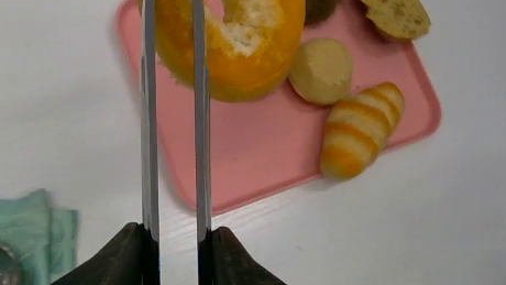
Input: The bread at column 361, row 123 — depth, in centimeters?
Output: 38.5 centimeters
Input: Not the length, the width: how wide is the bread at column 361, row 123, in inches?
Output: 2.3 inches
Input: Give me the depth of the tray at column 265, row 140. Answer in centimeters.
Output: 40.7 centimeters
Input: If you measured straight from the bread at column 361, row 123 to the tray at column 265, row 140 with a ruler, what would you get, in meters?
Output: 0.087 meters
